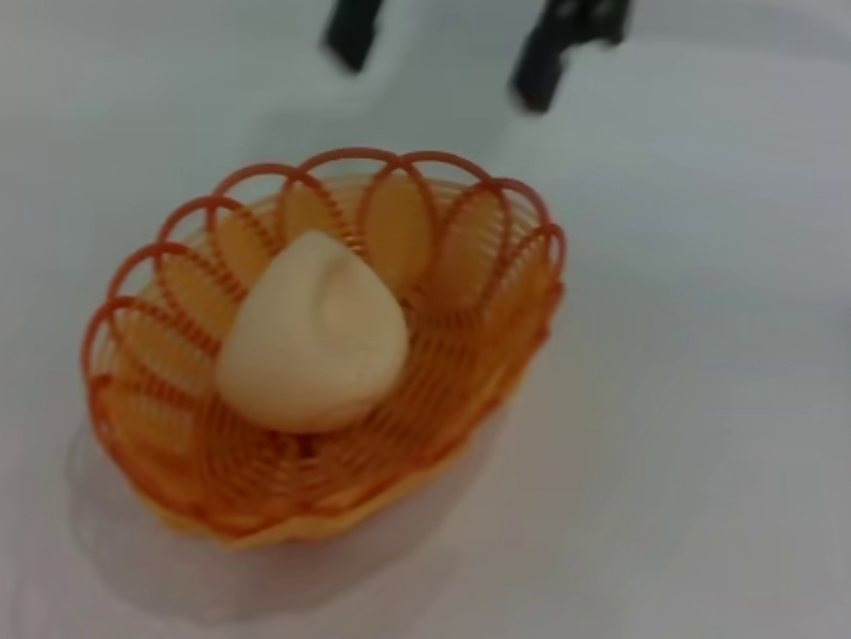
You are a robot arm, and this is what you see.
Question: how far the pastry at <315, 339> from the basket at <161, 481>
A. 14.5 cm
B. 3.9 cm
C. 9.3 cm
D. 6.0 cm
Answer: D. 6.0 cm

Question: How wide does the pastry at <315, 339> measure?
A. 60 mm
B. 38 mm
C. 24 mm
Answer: A. 60 mm

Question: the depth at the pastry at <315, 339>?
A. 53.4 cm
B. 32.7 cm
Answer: B. 32.7 cm

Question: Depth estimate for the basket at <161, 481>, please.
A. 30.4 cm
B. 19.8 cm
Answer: A. 30.4 cm

